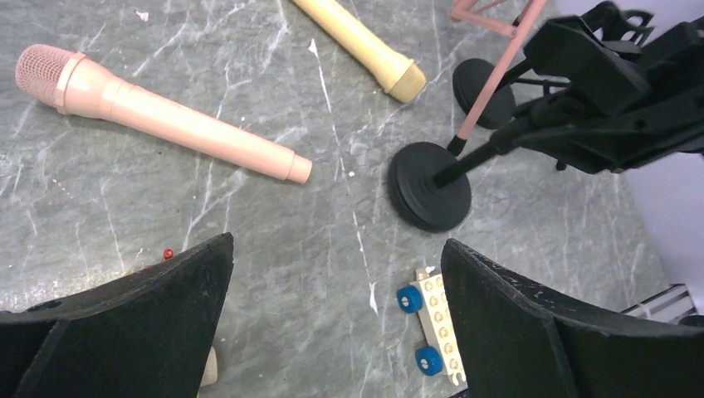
Prompt: In this image, how far are the gripper's fingertips from the pale yellow microphone at [394, 70]? (in cm) No need to be exact.
Response: 33 centimetres

Prompt: Give the along-axis distance from the fingertip plane to the pink microphone at [65, 79]. (in cm) No need to be exact.
Response: 15 centimetres

Prompt: How far left or right should I steer the arm to line up with the pink microphone at [65, 79]? (in cm) No need to be exact.
Response: 20 centimetres left

